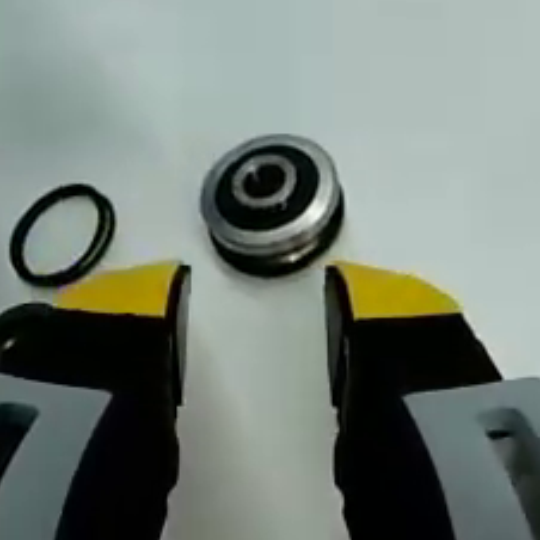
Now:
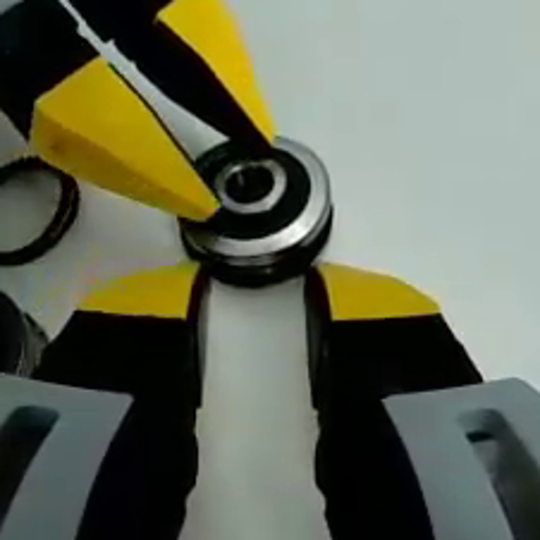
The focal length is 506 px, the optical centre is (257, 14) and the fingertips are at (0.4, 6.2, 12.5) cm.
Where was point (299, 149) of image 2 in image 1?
[307, 144]
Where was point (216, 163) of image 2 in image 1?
[234, 163]
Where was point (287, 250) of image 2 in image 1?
[298, 238]
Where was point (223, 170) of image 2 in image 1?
[240, 169]
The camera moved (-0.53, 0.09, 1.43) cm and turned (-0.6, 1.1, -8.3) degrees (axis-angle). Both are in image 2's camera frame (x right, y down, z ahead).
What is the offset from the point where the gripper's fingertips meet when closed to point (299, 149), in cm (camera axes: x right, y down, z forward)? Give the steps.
Same point in image 1: (307, 144)
Lens distortion: small
With the camera's turn undone = (307, 144) rotated by (0.6, -1.1, 8.3) degrees = (278, 143)
Parallax in x = 278 - 299 = -21 px
Pixels from centre = 278 - 257 = 21 px
Depth = (focal length * move right - pixels from centre * move ahead) / parallax = (506 * (-0.53) - 21 * 1.43) / (-21) = (-268.18 - 30.03) / (-21) = -298.21 / (-21) = 14.2 cm
Right of the camera = (x - centre x) * depth / focal length = (299 - 257) * 14.2 / 506 = 1.2 cm
Down from the camera = (y - centre y) * depth / focal length = (149 - 14) * 14.2 / 506 = 3.8 cm
Offset = (right, down, depth) - fingertips = (1.2, 3.8, 14.2) - (0.4, 6.2, 12.5) = (0.8, -2.4, 1.7) cm
Between the fingers? no
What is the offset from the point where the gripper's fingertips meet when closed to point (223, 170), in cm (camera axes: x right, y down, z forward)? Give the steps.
Same point in image 1: (240, 169)
Lens distortion: small
With the camera's turn undone = (240, 169) rotated by (0.6, -1.1, 8.3) degrees = (209, 159)
Parallax in x = 209 - 223 = -14 px
Pixels from centre = 209 - 257 = -48 px
Depth = (focal length * move right - pixels from centre * move ahead) / parallax = (506 * (-0.53) - (-48) * 1.43) / (-14) = (-268.18 - (-68.64)) / (-14) = -199.54 / (-14) = 14.3 cm
Right of the camera ≈ -1.0 cm
Down from the camera ≈ 4.6 cm
Offset = (right, down, depth) - fingertips = (-1.0, 4.6, 14.3) - (0.4, 6.2, 12.5) = (-1.4, -1.6, 1.8) cm
Between the fingers? no
